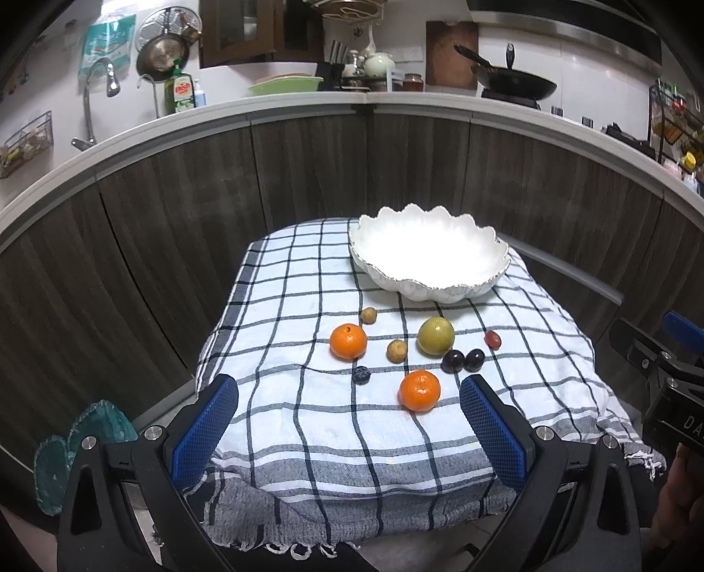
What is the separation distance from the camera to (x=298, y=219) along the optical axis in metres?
0.815

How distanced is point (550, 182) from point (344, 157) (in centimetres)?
65.6

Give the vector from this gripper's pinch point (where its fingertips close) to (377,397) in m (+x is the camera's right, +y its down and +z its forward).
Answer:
(0.033, 0.075, 0.157)

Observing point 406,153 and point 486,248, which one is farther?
point 406,153

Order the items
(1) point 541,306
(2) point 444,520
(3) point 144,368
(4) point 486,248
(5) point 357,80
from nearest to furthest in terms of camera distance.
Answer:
(2) point 444,520
(1) point 541,306
(4) point 486,248
(3) point 144,368
(5) point 357,80

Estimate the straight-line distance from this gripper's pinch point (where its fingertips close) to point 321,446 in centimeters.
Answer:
16.1

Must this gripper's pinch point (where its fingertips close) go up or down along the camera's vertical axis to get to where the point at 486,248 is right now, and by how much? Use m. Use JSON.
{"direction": "up", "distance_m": 0.132}

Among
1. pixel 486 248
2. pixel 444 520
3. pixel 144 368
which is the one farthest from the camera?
pixel 144 368

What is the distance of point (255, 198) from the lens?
67.0 cm

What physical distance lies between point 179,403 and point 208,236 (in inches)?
22.22

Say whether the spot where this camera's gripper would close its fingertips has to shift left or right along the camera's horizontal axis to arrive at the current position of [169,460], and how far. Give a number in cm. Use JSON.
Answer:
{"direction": "left", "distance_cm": 5.2}

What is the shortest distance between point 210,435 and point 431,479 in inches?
9.00

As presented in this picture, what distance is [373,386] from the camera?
0.986 ft

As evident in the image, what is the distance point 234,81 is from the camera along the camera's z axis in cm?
82.3

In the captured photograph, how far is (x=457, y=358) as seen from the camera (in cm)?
29.9

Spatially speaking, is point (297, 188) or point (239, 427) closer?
point (239, 427)

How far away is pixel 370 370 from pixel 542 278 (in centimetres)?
67.2

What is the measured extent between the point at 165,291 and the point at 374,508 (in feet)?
2.150

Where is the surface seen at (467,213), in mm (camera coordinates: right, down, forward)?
(369, -268, 754)

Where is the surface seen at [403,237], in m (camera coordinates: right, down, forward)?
(0.115, -0.129, 0.545)

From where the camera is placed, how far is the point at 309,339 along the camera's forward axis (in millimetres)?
362

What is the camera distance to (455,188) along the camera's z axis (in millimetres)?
736

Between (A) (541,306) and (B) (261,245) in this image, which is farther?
(B) (261,245)

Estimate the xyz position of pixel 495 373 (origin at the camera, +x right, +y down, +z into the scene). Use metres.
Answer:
(0.187, 0.094, 0.298)

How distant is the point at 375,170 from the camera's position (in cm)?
90.3

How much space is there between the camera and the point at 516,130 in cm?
50.4

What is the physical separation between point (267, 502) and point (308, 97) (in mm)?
860
